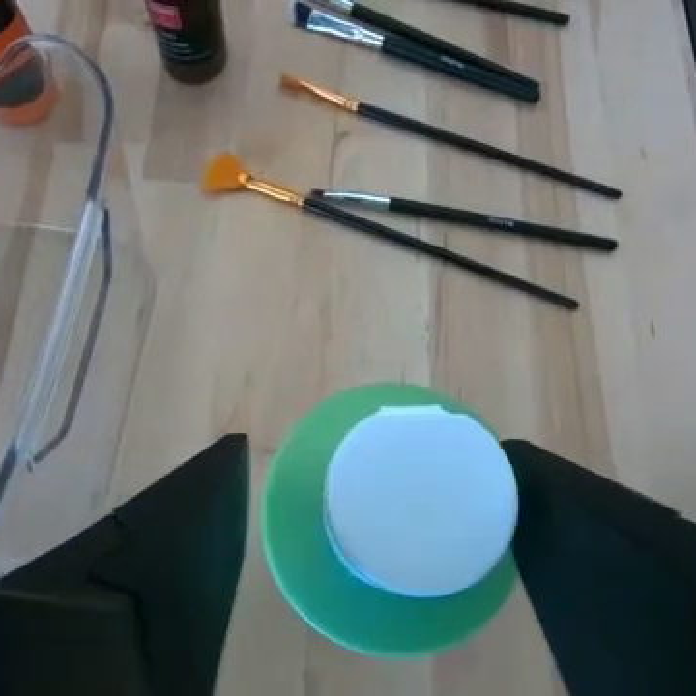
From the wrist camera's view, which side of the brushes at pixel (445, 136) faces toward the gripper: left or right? left
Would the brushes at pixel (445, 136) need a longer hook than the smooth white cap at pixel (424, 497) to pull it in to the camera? yes
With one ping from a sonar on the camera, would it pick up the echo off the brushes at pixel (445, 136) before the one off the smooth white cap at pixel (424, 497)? no
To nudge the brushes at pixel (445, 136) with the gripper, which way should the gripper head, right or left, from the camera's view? right
